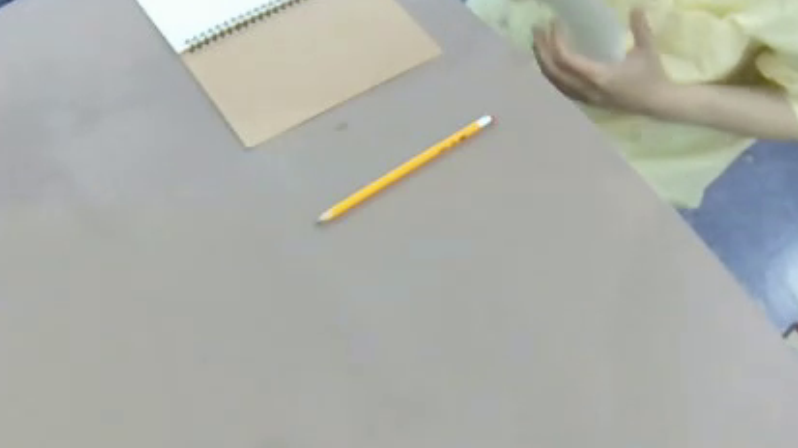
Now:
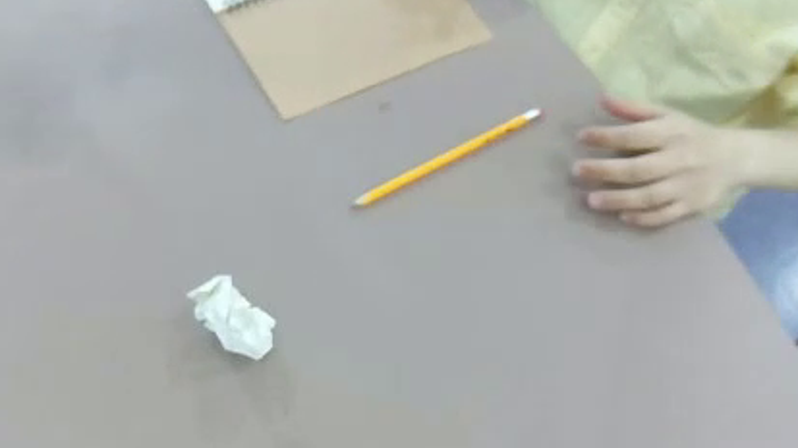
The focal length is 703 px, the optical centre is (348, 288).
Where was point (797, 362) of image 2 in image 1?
[770, 334]
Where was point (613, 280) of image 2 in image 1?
[577, 272]
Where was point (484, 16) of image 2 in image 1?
[433, 34]
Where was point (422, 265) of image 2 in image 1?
[389, 274]
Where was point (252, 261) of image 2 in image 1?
[227, 284]
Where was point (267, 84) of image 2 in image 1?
[232, 116]
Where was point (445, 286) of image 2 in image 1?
[413, 292]
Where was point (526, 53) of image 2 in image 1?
[478, 64]
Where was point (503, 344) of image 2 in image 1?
[473, 342]
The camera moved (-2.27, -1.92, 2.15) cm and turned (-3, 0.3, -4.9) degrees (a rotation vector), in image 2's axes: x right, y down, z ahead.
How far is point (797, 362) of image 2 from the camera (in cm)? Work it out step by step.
Match in image 1: (770, 334)
Lens distortion: too large to triangulate
Estimated depth ≈ 47.9 cm
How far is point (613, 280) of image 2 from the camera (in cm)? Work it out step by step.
Match in image 1: (577, 272)
Lens distortion: too large to triangulate
Estimated depth ≈ 49.9 cm
